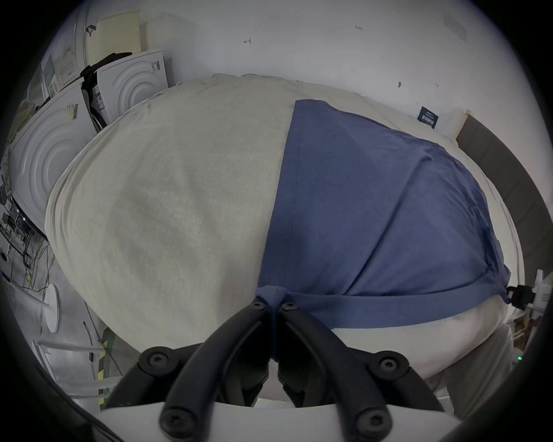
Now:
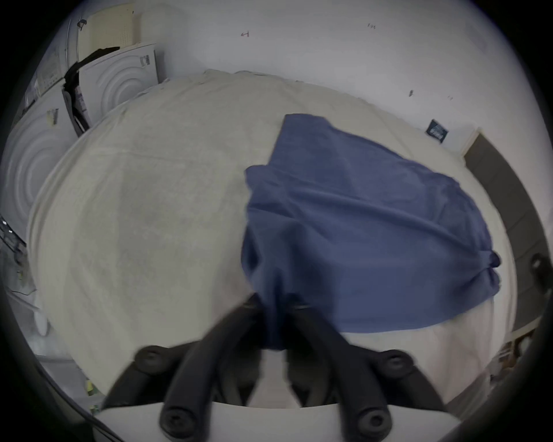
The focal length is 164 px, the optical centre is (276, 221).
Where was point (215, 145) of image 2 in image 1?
[250, 117]
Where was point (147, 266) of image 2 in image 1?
[213, 174]
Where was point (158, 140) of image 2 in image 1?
[200, 117]
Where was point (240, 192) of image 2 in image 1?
[276, 138]
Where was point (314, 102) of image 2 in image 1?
[315, 94]
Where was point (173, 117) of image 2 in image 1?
[205, 104]
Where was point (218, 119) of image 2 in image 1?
[245, 104]
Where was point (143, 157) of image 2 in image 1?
[190, 126]
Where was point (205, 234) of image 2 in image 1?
[257, 155]
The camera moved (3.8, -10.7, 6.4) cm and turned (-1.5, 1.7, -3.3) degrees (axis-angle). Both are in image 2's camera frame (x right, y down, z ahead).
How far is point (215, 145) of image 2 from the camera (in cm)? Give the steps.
Match in image 1: (250, 117)
Lens distortion: too large to triangulate
Depth ≈ 20.7 cm
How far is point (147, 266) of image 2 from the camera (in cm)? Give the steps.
Match in image 1: (213, 174)
Lens distortion: too large to triangulate
Depth ≈ 11.4 cm
